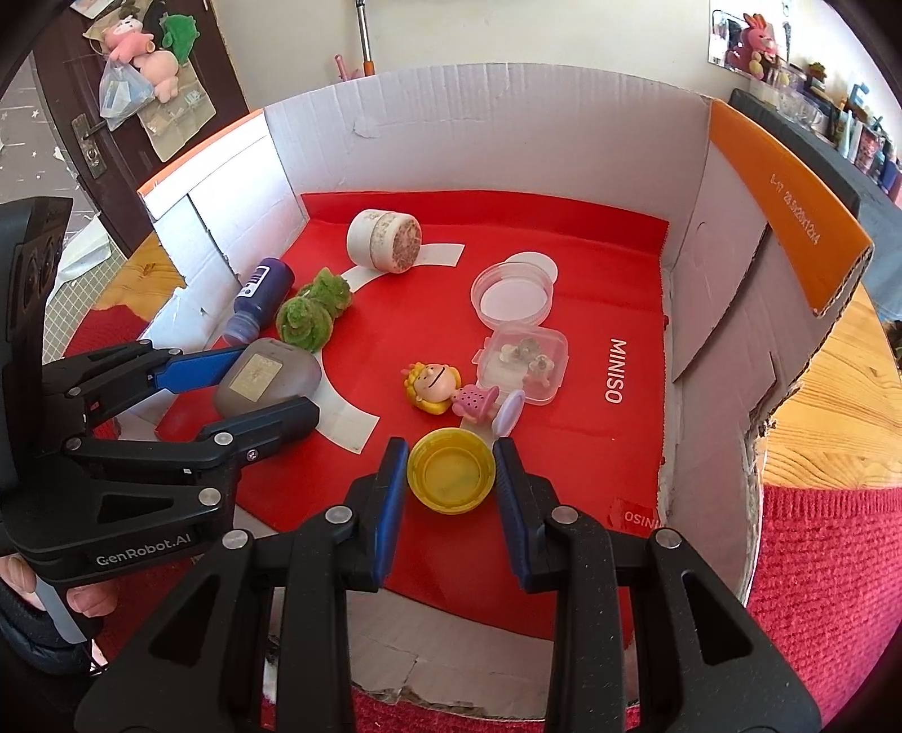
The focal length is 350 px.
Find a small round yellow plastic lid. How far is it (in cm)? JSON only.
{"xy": [449, 464], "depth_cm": 12.2}
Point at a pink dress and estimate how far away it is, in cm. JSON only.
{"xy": [474, 403], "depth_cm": 12.9}
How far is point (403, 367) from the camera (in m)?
0.162
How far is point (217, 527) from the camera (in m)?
0.073
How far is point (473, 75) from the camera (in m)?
0.137
